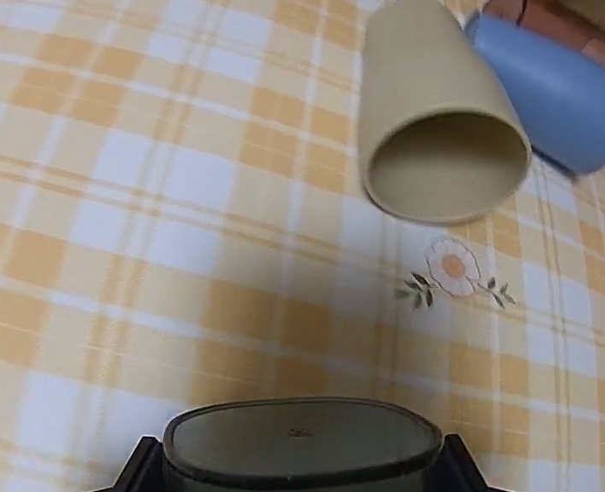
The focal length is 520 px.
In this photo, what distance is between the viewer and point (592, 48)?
30.2cm

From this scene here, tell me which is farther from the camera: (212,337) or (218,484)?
(212,337)

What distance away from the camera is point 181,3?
25.8 cm

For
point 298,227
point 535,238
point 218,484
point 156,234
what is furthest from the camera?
point 535,238

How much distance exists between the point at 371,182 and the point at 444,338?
0.07 m

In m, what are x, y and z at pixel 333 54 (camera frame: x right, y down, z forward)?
(0.018, -0.107, 0.280)

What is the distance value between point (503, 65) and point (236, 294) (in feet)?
0.64

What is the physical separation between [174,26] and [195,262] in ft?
0.44

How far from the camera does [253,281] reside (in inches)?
7.92

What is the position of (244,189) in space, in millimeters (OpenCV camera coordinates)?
(-24, -24, 219)

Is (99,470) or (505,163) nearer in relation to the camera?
(99,470)

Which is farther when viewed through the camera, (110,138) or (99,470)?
(110,138)

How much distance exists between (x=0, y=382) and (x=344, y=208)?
15.8 centimetres

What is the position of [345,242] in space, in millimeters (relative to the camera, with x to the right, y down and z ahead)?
(18, -2, 226)

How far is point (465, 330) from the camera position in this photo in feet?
0.75

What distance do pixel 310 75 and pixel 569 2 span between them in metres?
0.51

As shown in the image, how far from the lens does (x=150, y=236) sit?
19.4cm

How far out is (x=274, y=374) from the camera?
0.19 m

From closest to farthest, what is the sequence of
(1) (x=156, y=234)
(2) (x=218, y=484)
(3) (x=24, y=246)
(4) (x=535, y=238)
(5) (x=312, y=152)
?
(2) (x=218, y=484) → (3) (x=24, y=246) → (1) (x=156, y=234) → (5) (x=312, y=152) → (4) (x=535, y=238)

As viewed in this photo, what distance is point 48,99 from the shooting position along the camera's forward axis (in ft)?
0.67

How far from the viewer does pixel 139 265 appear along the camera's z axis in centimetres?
18.7

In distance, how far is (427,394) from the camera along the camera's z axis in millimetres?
208
